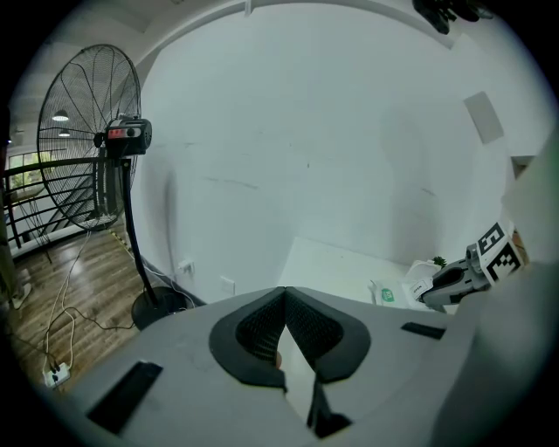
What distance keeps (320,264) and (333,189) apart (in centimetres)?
24.4

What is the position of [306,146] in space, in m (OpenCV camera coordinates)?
(0.082, -0.259, 0.399)

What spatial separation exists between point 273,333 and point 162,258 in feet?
3.528

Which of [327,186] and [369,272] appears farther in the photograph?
[327,186]

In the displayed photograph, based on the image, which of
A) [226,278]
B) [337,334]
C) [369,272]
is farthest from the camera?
[226,278]

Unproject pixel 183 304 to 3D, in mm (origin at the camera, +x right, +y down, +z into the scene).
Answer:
(-757, 628, 791)

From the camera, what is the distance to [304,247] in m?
0.402

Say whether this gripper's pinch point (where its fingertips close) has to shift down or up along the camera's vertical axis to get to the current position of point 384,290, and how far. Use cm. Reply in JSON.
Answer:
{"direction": "down", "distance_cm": 8.0}

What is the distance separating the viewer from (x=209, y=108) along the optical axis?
428 mm

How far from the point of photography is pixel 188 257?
65.1 cm

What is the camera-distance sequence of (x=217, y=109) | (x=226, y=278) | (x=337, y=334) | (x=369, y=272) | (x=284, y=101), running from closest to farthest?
(x=337, y=334), (x=369, y=272), (x=284, y=101), (x=217, y=109), (x=226, y=278)

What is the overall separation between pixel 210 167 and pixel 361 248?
0.673m

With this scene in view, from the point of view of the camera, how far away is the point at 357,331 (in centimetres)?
4.8

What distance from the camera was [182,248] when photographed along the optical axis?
0.645 metres

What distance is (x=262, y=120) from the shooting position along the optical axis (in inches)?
15.96

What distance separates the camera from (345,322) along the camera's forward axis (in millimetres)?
56

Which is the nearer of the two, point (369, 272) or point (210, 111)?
point (369, 272)

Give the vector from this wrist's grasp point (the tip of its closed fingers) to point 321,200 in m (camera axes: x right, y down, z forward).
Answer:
(0.128, -0.132, 0.321)

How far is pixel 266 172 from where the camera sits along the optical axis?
17.67 inches

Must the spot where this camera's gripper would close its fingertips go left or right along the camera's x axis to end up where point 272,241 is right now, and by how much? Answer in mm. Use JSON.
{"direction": "left", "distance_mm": 41}

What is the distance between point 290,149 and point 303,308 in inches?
17.90

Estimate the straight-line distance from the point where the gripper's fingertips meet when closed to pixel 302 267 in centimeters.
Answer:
20.3

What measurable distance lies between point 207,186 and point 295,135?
0.409 metres

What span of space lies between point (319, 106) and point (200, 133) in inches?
19.72

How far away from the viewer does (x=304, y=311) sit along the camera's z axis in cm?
7.9

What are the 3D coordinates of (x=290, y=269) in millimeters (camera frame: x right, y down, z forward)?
(20, 103, 286)

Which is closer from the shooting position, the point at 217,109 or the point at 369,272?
the point at 369,272
